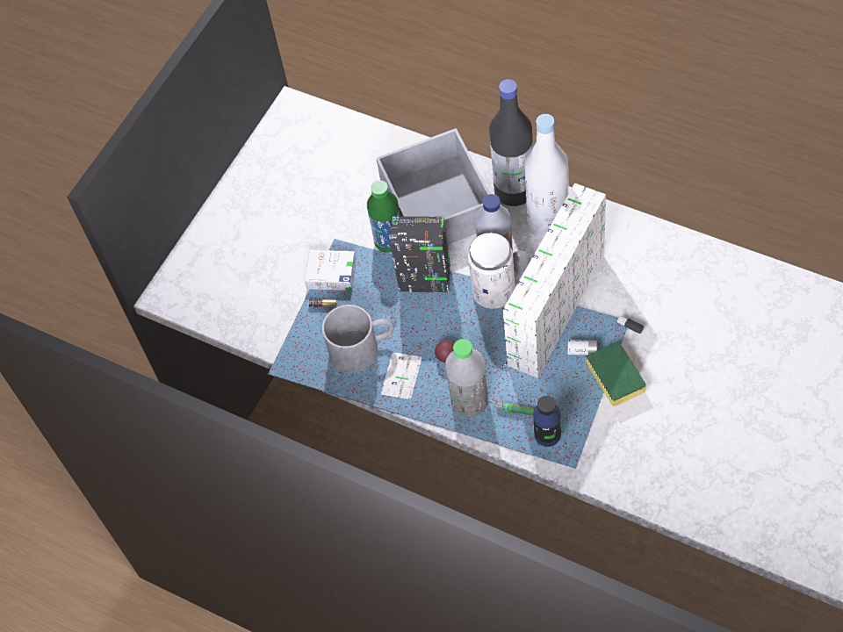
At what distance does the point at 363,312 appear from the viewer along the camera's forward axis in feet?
8.535

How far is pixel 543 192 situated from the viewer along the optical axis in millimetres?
2625

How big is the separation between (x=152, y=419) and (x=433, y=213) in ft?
2.481

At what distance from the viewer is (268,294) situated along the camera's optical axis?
274.4cm

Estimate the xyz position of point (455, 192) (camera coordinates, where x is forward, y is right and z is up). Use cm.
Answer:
(282.1, 6.4, 23.2)

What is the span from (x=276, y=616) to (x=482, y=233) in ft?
2.928

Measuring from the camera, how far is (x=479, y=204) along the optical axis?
2707 mm

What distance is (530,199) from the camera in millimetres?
2667

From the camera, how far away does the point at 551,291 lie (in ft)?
8.088

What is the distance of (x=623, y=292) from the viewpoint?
267.8 cm

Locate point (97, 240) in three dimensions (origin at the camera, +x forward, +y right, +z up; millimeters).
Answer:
(2558, -553, 129)

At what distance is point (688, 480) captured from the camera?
2481mm

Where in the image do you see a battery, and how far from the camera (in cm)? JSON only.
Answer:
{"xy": [322, 303], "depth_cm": 270.4}

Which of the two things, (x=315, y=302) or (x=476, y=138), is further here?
(x=476, y=138)

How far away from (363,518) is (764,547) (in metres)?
0.674

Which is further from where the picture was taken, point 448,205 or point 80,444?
point 448,205

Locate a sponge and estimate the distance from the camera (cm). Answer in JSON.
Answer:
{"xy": [616, 374], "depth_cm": 256.2}

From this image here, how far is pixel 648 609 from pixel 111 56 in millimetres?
2614

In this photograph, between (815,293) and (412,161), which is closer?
(815,293)
